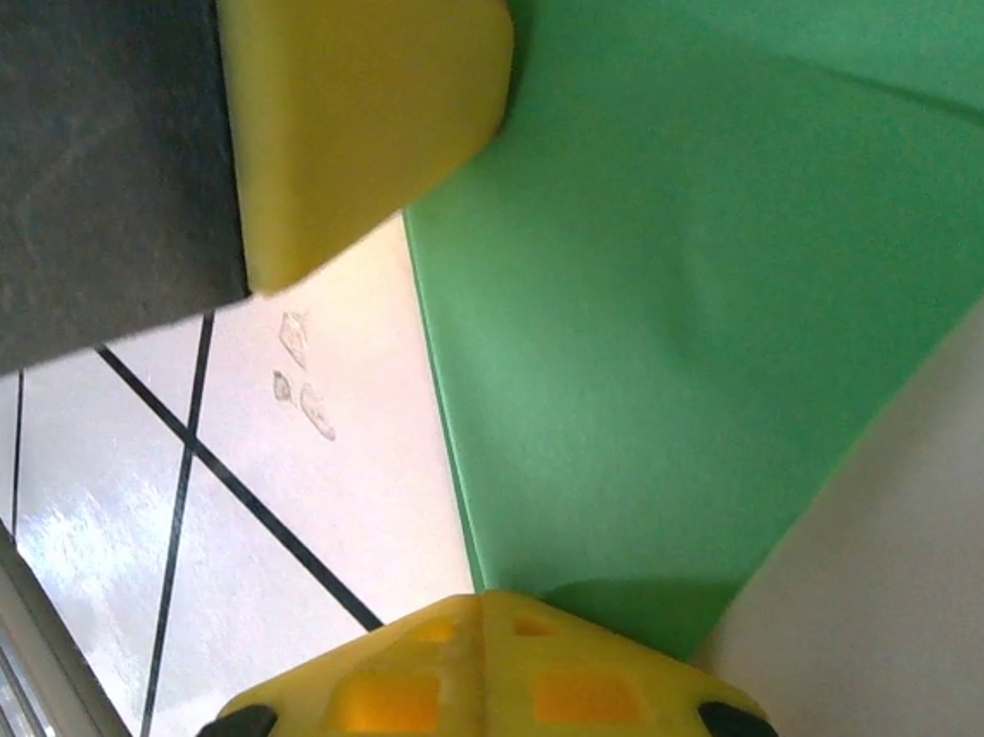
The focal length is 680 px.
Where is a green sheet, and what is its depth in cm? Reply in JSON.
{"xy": [722, 228], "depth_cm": 6.8}
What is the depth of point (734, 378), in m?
0.07
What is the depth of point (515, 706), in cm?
6.3
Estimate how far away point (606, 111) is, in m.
0.08
